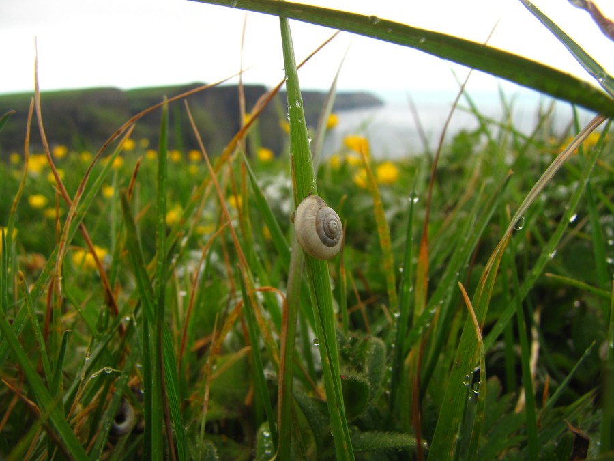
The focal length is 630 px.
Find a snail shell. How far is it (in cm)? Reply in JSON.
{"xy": [318, 228], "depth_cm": 11.8}
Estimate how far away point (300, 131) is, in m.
0.120
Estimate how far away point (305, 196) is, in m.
0.122
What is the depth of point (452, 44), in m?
0.098
